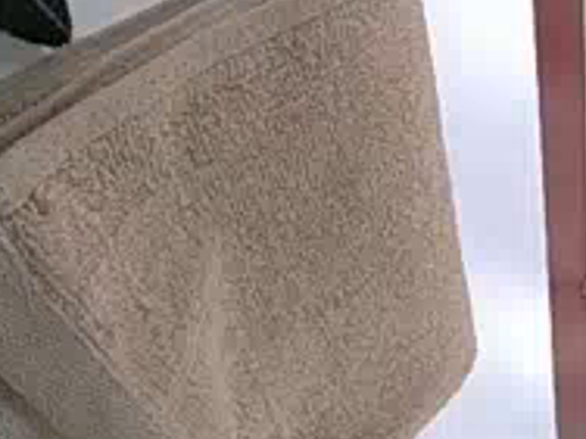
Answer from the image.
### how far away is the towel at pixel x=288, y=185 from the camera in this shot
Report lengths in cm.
20.5 centimetres

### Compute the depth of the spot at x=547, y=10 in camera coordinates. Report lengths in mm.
2441 millimetres

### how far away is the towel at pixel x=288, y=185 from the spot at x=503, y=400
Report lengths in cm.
36.2 centimetres

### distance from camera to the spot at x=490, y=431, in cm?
49.1 centimetres

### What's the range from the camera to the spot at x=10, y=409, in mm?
161 millimetres

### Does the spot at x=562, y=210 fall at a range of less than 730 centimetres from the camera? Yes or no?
yes

